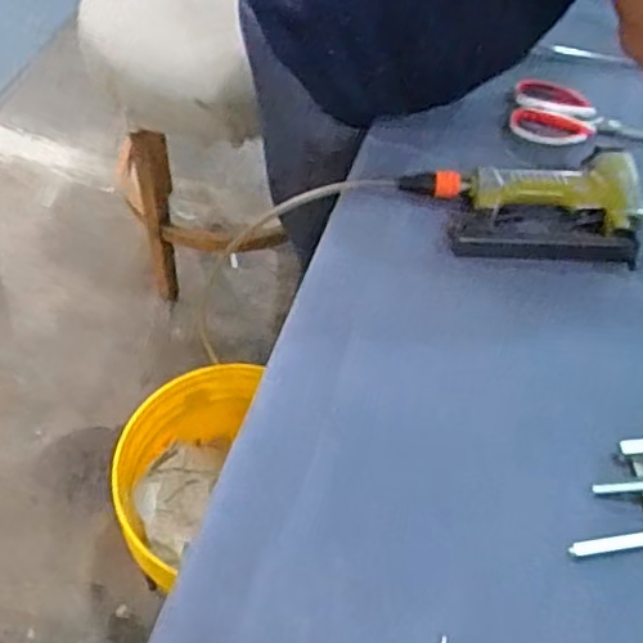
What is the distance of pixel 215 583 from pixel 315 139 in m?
0.539

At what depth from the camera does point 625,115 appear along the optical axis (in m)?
0.865

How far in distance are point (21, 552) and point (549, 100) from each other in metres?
1.087

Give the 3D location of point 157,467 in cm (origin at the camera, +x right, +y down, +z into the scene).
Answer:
(-24.9, 22.2, 117.4)

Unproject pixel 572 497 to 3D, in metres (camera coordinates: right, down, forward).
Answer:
(0.203, 0.142, 0.620)

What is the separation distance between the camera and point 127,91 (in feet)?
4.093

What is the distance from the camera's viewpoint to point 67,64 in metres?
1.980

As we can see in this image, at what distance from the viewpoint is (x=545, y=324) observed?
0.714 metres

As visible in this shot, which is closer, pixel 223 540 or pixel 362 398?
pixel 223 540

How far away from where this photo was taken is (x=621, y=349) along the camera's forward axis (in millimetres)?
690

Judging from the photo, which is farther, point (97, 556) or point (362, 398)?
point (97, 556)

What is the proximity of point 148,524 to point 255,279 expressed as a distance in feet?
2.205

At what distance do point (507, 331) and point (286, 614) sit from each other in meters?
0.322

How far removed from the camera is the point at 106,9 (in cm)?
126.3

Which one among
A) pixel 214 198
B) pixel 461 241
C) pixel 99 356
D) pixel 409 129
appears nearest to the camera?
pixel 461 241

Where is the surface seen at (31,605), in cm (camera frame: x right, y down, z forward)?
(-47.5, 46.5, 126.8)

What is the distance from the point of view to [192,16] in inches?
48.19

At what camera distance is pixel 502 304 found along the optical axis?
2.367ft

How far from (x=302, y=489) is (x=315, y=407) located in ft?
0.252

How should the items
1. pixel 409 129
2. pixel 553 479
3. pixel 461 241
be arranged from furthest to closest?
pixel 409 129 > pixel 461 241 > pixel 553 479

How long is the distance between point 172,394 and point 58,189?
913 millimetres

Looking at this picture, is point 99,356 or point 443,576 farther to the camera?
point 99,356

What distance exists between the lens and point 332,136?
0.897 metres
